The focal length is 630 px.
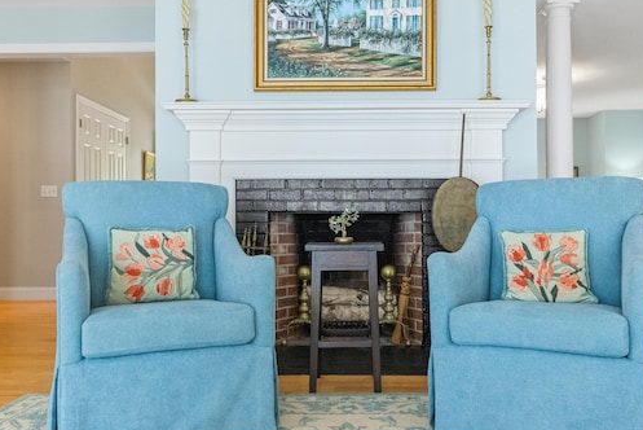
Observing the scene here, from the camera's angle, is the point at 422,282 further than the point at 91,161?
No

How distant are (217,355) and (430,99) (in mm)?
2195

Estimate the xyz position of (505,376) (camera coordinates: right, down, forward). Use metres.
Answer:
(0.62, 0.54, 2.09)

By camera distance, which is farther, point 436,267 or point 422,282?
point 422,282

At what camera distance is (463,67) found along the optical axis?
373 cm

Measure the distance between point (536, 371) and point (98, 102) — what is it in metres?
6.05

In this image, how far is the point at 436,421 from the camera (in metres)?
2.21

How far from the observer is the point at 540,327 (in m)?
2.03

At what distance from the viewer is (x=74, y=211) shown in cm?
253

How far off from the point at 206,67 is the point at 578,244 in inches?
95.5

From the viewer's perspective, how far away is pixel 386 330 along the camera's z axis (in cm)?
405

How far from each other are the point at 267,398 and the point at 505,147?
2252 mm

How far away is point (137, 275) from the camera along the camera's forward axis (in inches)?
95.9

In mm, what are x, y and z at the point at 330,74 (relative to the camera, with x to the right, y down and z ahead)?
(56, -839, 3779)

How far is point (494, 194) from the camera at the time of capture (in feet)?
8.72

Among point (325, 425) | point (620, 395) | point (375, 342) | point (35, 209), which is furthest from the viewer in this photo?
point (35, 209)

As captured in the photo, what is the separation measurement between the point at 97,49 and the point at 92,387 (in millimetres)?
3730

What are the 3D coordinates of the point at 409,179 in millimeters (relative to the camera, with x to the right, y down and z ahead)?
(530, -214, 3772)

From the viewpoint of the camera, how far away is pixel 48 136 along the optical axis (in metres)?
6.33

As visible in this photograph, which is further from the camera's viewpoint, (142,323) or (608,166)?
(608,166)

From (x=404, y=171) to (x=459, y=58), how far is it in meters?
0.75

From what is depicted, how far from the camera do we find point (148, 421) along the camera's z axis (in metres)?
2.08

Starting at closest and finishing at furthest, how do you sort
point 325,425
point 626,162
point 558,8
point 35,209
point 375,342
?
1. point 325,425
2. point 375,342
3. point 558,8
4. point 35,209
5. point 626,162
